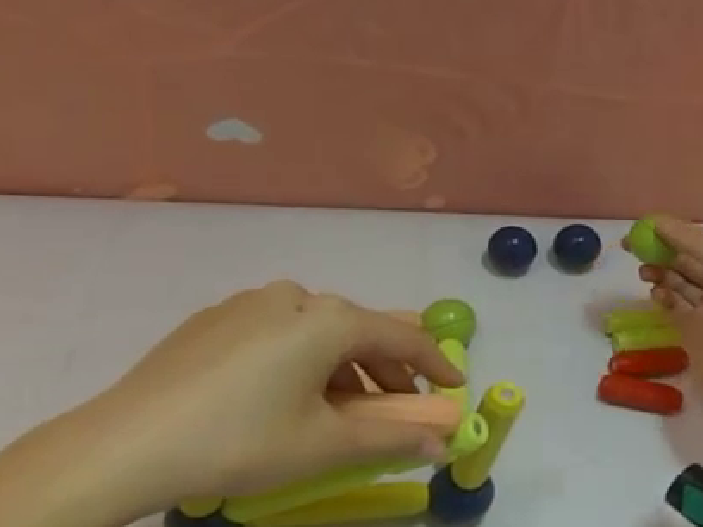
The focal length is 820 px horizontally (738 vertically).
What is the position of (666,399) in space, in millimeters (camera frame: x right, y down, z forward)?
(190, 97, 486)

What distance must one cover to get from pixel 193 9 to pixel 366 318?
0.814 ft

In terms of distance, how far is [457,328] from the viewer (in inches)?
19.97

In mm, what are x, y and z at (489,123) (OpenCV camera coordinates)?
(85, -100, 520)

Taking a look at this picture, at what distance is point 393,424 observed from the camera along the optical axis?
316mm

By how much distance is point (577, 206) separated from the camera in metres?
0.60

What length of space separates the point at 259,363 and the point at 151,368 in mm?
32

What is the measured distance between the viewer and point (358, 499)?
0.42 meters

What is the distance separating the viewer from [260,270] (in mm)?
566

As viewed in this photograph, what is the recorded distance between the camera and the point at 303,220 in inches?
23.57

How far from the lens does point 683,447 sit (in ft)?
1.56

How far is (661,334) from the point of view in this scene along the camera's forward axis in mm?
496

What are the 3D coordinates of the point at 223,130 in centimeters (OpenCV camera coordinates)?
(-7.5, -9.2, 54.3)

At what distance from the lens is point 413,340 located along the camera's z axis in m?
0.31
